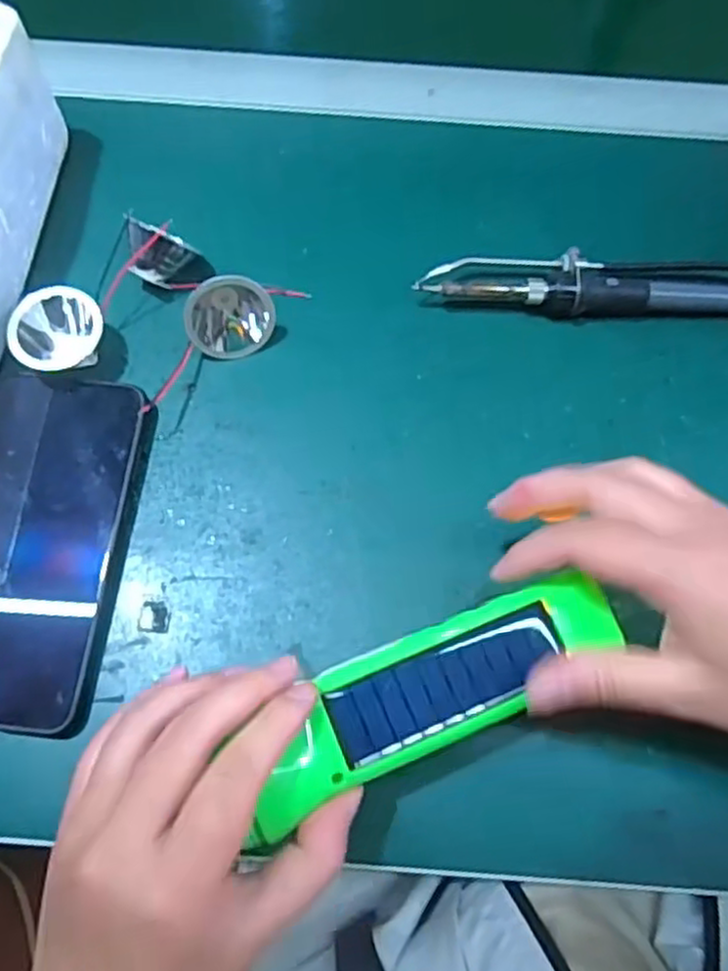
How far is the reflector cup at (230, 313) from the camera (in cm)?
36.4
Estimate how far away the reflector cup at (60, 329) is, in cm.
35.9
